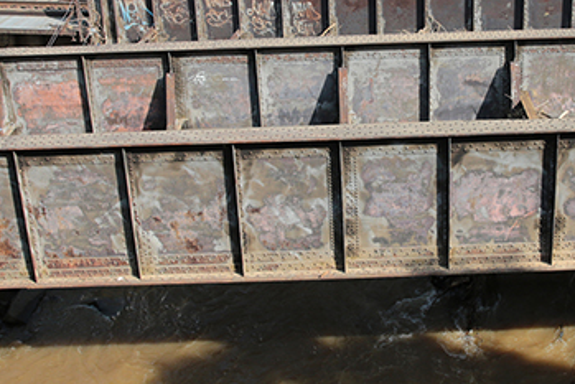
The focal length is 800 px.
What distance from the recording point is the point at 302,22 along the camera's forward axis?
11869 mm

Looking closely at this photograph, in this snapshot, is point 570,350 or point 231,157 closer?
point 231,157

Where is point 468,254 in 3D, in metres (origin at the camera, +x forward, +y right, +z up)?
(6.64, 1.52, -0.52)

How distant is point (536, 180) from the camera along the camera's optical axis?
635cm

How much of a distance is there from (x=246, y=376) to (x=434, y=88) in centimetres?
359

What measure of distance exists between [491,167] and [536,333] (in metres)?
2.60

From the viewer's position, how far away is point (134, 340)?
8.86m

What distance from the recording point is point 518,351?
7981 millimetres

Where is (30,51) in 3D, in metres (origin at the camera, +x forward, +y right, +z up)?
(8.95, -2.77, 1.54)

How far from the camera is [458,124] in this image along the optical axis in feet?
20.8

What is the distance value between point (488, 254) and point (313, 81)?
316cm

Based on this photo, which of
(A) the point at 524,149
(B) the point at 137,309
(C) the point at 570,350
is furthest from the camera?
(B) the point at 137,309

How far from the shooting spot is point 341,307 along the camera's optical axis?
892 centimetres

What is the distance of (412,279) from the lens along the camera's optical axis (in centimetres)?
942

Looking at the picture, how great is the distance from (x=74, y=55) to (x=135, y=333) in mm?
3071

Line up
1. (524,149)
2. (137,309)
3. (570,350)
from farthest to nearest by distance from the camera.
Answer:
(137,309) > (570,350) > (524,149)

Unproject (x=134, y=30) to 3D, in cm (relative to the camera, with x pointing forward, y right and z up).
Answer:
(1266, -237, 254)

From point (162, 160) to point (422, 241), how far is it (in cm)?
225

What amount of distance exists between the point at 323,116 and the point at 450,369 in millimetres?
3051

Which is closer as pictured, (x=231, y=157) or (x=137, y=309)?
(x=231, y=157)

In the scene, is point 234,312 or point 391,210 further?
point 234,312

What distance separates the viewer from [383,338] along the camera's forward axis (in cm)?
843

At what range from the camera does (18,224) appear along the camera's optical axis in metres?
7.00
